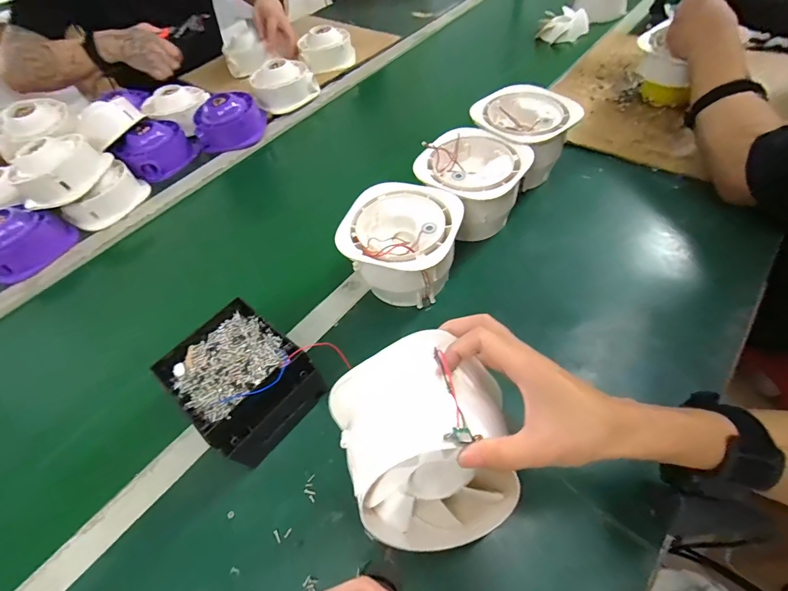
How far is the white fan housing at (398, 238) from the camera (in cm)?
49.5
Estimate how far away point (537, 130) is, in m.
0.55
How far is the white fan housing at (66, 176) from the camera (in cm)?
64.1
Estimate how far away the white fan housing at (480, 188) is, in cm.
53.9
